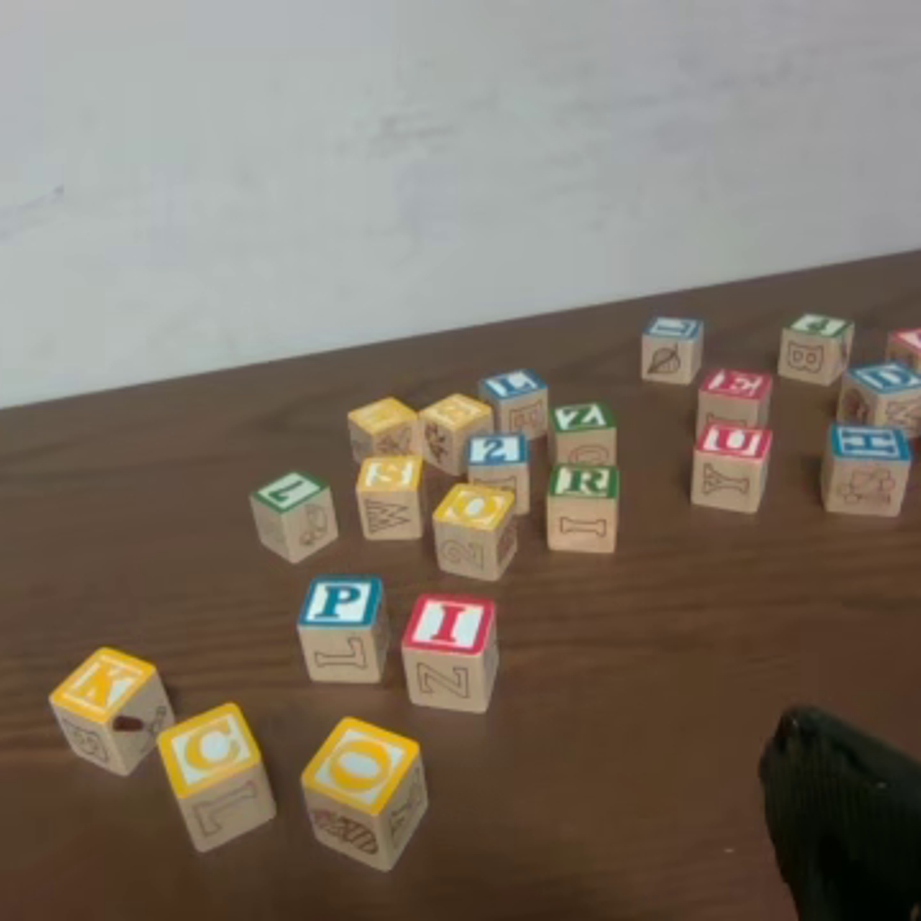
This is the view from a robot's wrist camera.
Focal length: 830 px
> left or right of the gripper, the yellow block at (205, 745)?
Left
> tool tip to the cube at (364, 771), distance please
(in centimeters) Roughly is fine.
18 centimeters
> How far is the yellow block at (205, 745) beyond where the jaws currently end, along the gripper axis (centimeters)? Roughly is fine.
14 centimeters
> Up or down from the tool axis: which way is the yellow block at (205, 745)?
Down
